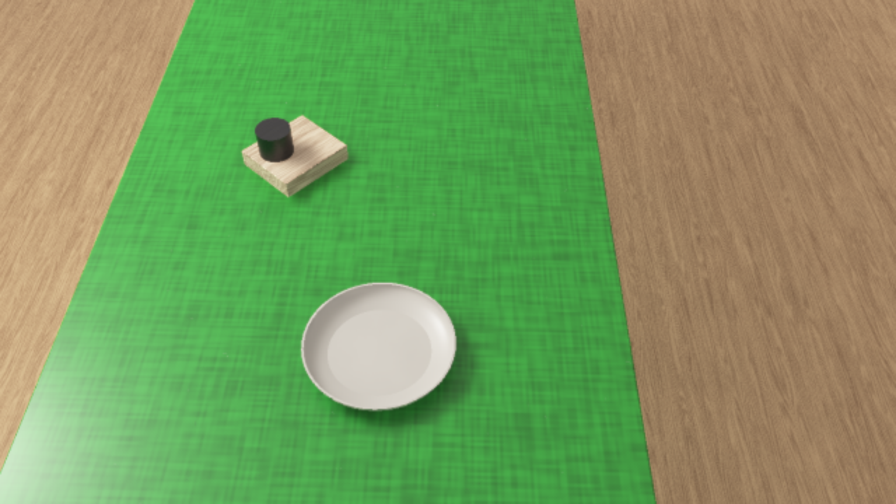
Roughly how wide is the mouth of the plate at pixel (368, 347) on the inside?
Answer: Around 12.7 centimetres
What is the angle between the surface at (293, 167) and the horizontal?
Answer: Around 1 degree
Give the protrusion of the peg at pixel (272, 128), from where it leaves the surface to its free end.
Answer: Around 2.9 centimetres
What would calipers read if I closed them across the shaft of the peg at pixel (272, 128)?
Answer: Around 3.6 centimetres
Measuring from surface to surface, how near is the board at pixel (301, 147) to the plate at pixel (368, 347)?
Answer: Around 15.0 centimetres
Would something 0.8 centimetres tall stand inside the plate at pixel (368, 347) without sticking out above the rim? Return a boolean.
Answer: True
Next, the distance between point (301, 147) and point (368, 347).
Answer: Around 25.6 centimetres
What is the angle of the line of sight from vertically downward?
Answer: Around 42 degrees
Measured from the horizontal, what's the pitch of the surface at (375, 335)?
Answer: Around 0 degrees
